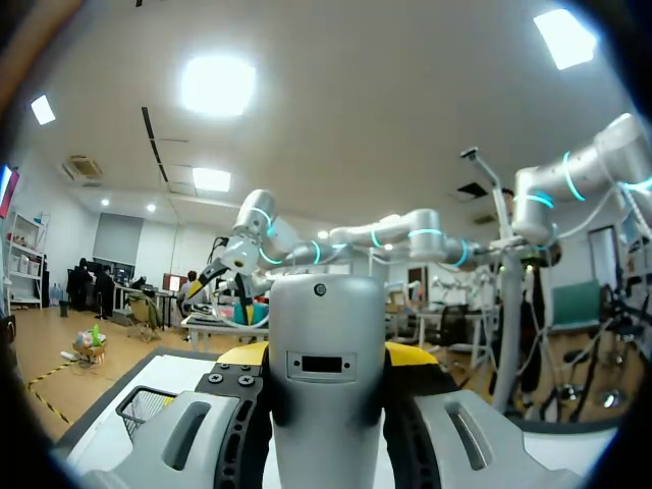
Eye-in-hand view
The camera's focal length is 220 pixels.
What's the z-distance of the probe at [326, 337] from the camera? Answer in a sentence.
The probe at [326, 337] has a depth from the camera of 0.07 m.
I want to know how far the spot at [351, 97] is from the camera. Answer in a sentence.
The camera sees the spot at [351, 97] at a depth of 1.55 m.
Which is closer to the camera if you compare the spot at [209, 265] and the spot at [414, 336]? Answer in a sentence.
Depth-wise, of the spot at [209, 265] and the spot at [414, 336], the nearer is the spot at [209, 265].
distance from camera to the spot at [371, 76]? Answer in a sentence.
From the lens, the spot at [371, 76] is about 1.30 m away.
In the actual world, the probe at [326, 337] is how far from the spot at [315, 212]? Answer in a sentence.
Taking depth into account, the probe at [326, 337] and the spot at [315, 212] are 4.14 m apart.
Is it the spot at [451, 192] or the spot at [315, 212] that's closer to the camera? Answer in a sentence.
Between the spot at [451, 192] and the spot at [315, 212], the one closer to the camera is the spot at [451, 192].
How far into the scene is the spot at [231, 198], counting from the camera? Answer in a sentence.
The z-distance from the camera to the spot at [231, 198] is 3.47 m.
Taking depth into account, what's the distance between the spot at [351, 97] and the spot at [371, 76]? Answer in a sentence.
The 3D distance between the spot at [351, 97] and the spot at [371, 76] comes to 0.29 m.
